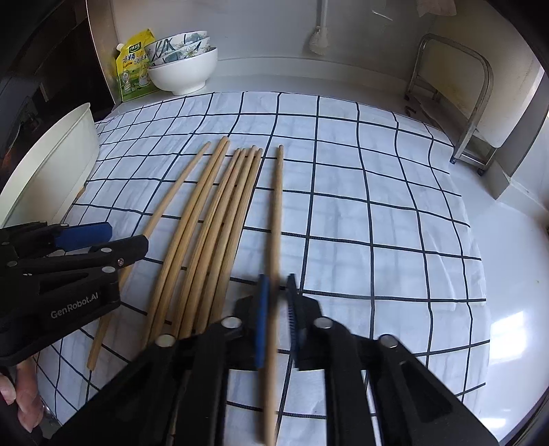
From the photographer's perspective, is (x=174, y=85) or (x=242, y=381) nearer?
(x=242, y=381)

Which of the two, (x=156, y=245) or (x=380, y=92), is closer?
(x=156, y=245)

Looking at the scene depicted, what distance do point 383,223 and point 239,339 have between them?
0.135 meters

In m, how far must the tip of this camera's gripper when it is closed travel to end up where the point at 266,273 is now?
0.014

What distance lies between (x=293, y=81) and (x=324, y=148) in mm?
233

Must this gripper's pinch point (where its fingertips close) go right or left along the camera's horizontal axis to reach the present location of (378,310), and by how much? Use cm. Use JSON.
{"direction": "right", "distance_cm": 6.5}

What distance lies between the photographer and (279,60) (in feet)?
1.026

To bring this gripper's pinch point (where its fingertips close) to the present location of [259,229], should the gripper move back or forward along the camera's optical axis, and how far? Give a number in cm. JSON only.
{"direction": "forward", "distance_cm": 2.2}

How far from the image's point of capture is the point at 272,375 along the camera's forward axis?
3.93 inches

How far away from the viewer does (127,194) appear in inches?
6.80

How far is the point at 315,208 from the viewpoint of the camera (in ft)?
0.523

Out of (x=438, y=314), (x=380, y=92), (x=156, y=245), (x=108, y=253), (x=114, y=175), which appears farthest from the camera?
(x=380, y=92)

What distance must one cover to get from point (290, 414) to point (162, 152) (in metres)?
0.267

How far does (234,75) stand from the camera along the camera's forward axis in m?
0.348

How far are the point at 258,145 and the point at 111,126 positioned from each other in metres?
0.305

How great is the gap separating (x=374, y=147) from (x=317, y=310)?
19.5 cm

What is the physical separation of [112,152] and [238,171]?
0.217m

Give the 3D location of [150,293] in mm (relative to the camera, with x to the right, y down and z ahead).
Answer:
(-88, 42, 125)

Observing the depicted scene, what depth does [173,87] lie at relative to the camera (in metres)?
0.277

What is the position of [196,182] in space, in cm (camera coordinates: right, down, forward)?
(-7.1, -4.6, 17.6)

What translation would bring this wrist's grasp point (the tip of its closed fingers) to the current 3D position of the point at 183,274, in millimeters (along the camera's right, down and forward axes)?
(-64, -9, 3)

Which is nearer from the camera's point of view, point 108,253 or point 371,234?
point 108,253

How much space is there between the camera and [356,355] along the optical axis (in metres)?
0.058

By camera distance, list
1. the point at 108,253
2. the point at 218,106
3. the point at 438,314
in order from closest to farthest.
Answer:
1. the point at 108,253
2. the point at 438,314
3. the point at 218,106

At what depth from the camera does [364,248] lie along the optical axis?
141mm

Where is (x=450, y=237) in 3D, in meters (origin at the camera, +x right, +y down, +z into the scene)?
(0.155, 0.003, 0.141)

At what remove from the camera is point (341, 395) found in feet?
0.141
